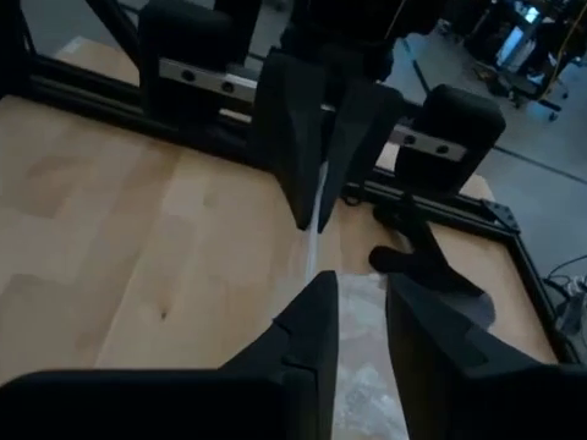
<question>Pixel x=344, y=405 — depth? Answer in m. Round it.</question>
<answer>0.35 m</answer>
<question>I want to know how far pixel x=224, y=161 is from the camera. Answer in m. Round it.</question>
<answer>0.53 m</answer>
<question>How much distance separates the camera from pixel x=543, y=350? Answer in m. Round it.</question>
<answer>0.49 m</answer>
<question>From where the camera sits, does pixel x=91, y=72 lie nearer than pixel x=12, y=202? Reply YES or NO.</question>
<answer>NO</answer>
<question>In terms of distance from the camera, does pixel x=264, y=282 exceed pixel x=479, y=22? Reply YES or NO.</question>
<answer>NO</answer>
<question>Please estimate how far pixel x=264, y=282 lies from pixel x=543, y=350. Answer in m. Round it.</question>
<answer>0.37 m</answer>
